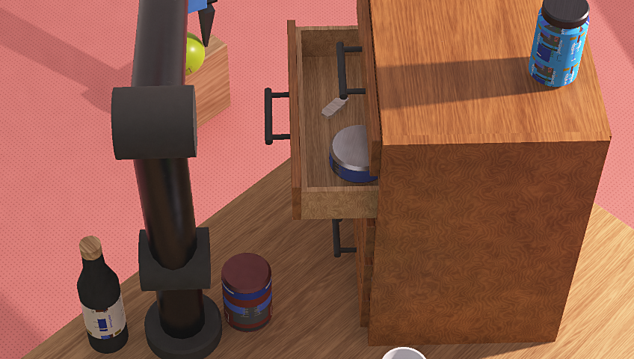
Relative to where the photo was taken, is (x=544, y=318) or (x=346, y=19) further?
(x=346, y=19)

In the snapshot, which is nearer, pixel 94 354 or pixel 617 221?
pixel 94 354

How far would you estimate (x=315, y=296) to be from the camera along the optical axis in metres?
2.023

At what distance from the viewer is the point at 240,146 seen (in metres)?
3.486

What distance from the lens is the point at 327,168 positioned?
5.967 feet

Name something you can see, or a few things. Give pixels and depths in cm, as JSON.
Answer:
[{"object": "can", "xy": [247, 292], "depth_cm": 189.7}, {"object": "jar", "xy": [558, 41], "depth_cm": 161.6}]

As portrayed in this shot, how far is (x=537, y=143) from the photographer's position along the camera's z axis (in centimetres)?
162.5

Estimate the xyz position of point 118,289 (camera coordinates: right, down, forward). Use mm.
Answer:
(-284, 157, 1867)

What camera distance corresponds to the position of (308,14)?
3.821 m

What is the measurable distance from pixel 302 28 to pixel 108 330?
1.724 feet

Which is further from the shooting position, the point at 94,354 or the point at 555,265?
the point at 94,354

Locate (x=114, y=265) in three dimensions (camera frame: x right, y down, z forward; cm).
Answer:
(-50.3, 21.2, 323.1)

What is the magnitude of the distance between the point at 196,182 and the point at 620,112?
1177mm

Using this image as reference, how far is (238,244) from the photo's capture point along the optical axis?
2.086 metres

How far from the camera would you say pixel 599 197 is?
3.388m

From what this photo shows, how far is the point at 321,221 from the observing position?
211.8cm

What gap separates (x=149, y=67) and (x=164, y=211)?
0.190 metres

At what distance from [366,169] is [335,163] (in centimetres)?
4.6
